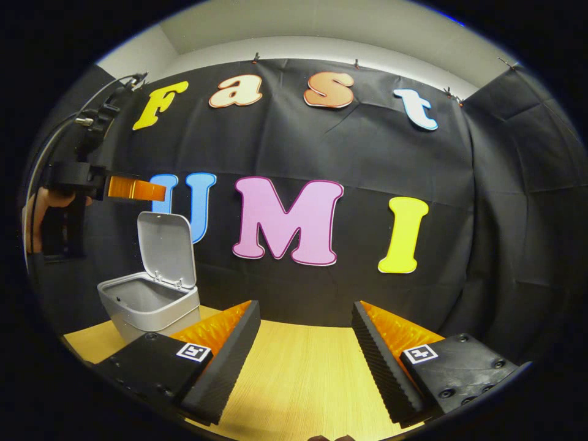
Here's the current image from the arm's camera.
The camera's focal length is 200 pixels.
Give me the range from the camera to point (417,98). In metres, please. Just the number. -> 0.624
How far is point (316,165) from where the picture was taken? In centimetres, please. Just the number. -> 64.2
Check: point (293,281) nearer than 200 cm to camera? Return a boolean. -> True
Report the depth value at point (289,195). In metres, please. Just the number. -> 0.647
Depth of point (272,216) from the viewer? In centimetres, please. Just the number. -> 65.5
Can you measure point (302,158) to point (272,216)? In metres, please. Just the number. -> 0.250
